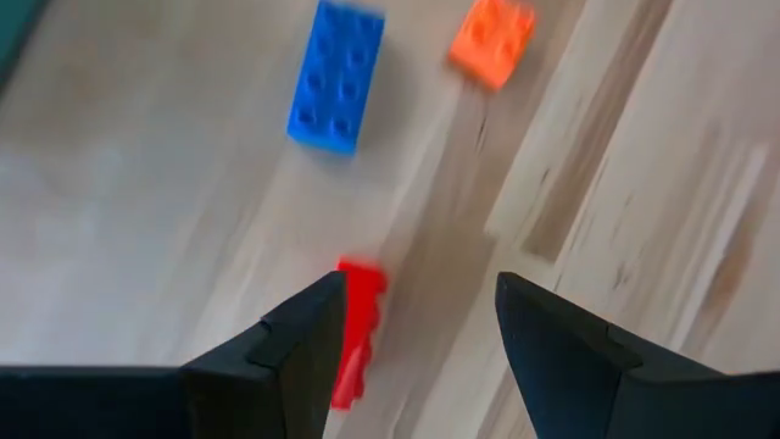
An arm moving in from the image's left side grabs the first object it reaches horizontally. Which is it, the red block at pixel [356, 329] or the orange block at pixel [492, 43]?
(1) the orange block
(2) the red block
2
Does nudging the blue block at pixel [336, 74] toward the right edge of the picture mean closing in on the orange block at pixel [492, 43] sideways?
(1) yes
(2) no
1
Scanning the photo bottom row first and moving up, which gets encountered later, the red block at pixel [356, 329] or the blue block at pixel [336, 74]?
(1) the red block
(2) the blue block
2
